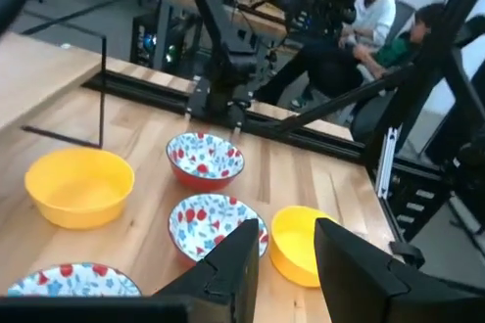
Euclidean distance to the yellow bowl at (80,177) from fingertips = 42 centimeters.
